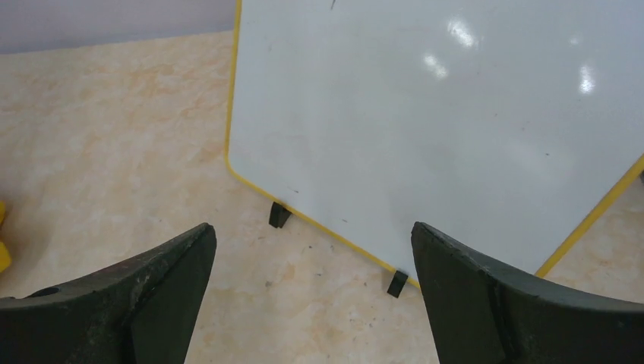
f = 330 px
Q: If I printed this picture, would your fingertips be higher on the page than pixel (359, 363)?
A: yes
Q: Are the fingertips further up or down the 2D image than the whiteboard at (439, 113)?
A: down
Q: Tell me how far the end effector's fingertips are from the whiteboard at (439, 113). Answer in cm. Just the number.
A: 16.3
